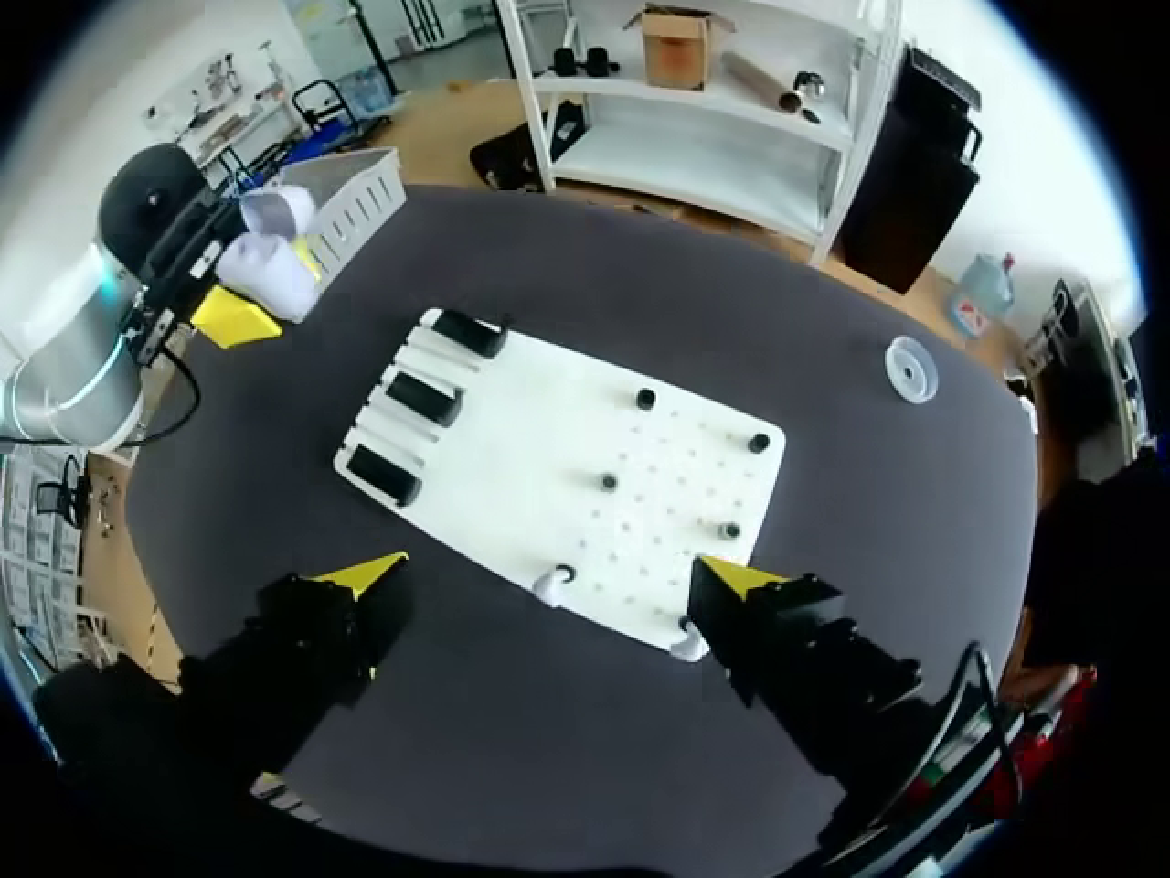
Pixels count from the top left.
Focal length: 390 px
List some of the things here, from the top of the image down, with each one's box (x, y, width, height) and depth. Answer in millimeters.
1. black bag: [470, 101, 115, 91], 1374 mm
2. white metal shelf: [552, 124, 269, 119], 1222 mm
3. white plastic basket: [282, 148, 124, 145], 328 mm
4. white pegboard: [335, 311, 449, 338], 238 mm
5. white plastic peg: [532, 565, 44, 44], 186 mm

